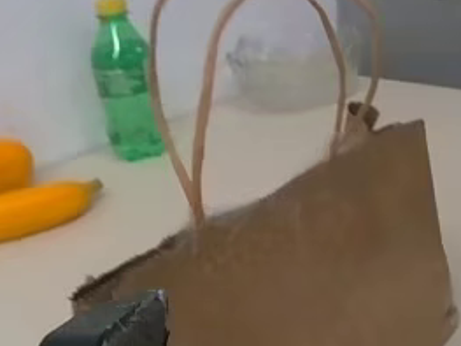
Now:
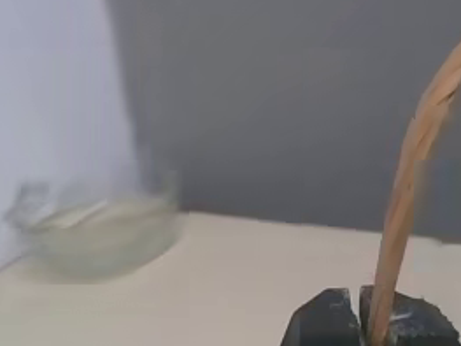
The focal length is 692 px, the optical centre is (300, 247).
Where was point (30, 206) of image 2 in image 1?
[247, 54]
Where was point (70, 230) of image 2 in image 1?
[273, 68]
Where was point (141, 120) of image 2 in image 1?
out of view
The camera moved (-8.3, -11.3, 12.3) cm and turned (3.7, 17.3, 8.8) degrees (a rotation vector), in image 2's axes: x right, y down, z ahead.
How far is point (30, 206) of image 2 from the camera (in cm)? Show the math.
Same point in image 1: (247, 54)
Lens distortion: small
With the camera's turn undone = (247, 54) rotated by (-3.7, -17.3, -8.8) degrees = (0, 116)
Parallax in y = 116 - 206 = -90 px
Pixels from centre = 116 - 247 = -131 px
Depth = (focal length * move down - pixels from centre * move ahead) / parallax = (692 * (-11.3) - (-131) * 12.3) / (-90) = (-7819.6 - (-1611.3)) / (-90) = -6208.3 / (-90) = 69.0 cm
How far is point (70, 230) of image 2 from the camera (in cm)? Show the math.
Same point in image 1: (273, 68)
Lens distortion: small
With the camera's turn undone = (273, 68) rotated by (-3.7, -17.3, -8.8) degrees = (31, 128)
Parallax in y = 128 - 230 = -102 px
Pixels from centre = 128 - 247 = -119 px
Depth = (focal length * move down - pixels from centre * move ahead) / parallax = (692 * (-11.3) - (-119) * 12.3) / (-102) = (-7819.6 - (-1463.7)) / (-102) = -6355.9 / (-102) = 62.3 cm
